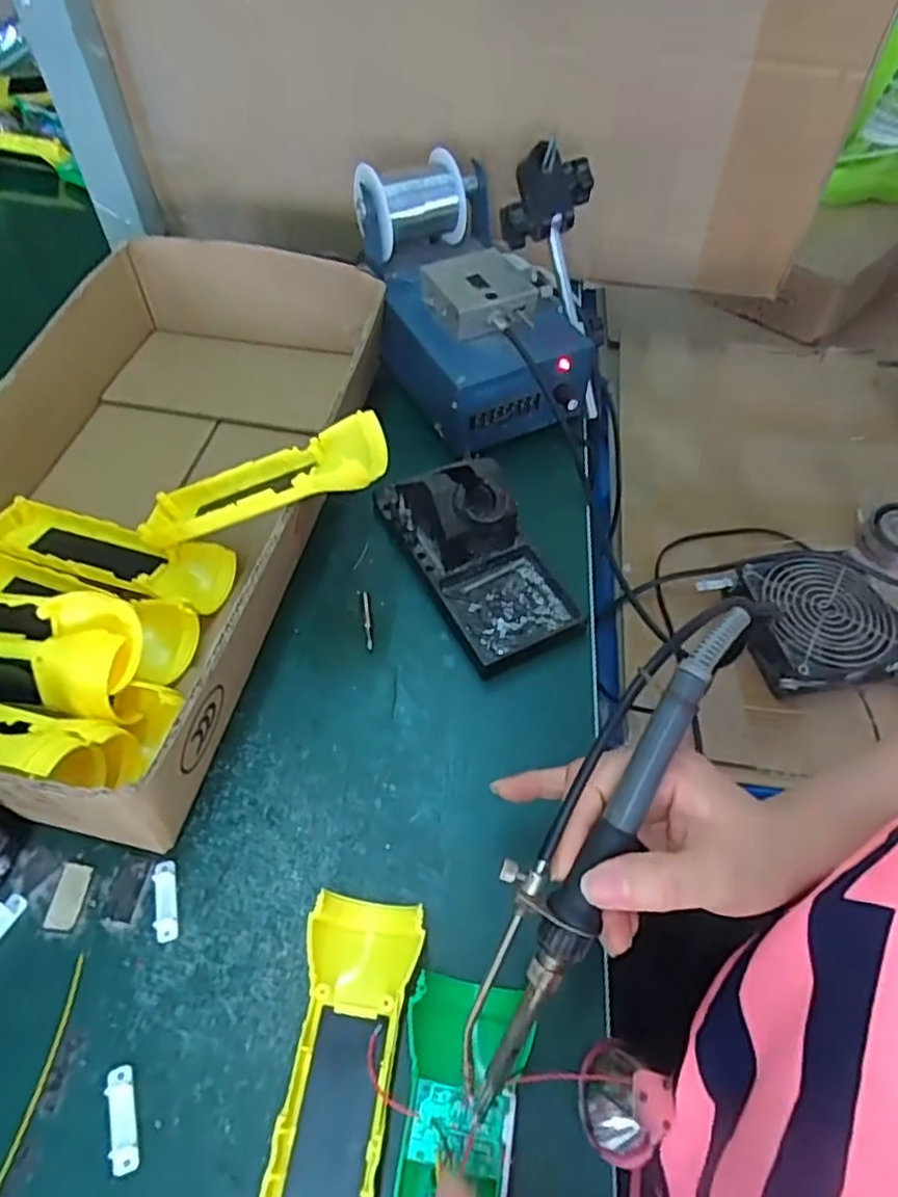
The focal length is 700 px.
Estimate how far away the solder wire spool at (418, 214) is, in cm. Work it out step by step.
Opposite edges: (355, 217), (466, 195)
Real size ≈ 8.9 cm
Size in pixels = √((466 − 355)² + (217 − 195)²) = 113 px
Depth = focal length × real size ÷ size in pixels = 700 × 8.9 ÷ 113 = 55.1 cm
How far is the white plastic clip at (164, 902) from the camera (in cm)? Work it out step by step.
Opposite edges: (164, 861), (165, 944)
Real size ≈ 4.1 cm
Size in pixels = √((165 − 164)² + (944 − 861)²) = 83 px
Depth = focal length × real size ÷ size in pixels = 700 × 4.1 ÷ 83 = 34.6 cm
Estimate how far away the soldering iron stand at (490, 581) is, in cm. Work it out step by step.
Opposite edges: (425, 472), (528, 656)
Real size ≈ 13.3 cm
Size in pixels = √((528 − 425)² + (656 − 472)²) = 211 px
Depth = focal length × real size ÷ size in pixels = 700 × 13.3 ÷ 211 = 44.1 cm
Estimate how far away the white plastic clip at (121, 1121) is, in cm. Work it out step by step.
Opposite edges: (118, 1066), (124, 1176)
Real size ≈ 4.6 cm
Size in pixels = √((124 − 118)² + (1176 − 1066)²) = 110 px
Depth = focal length × real size ÷ size in pixels = 700 × 4.6 ÷ 110 = 29.3 cm
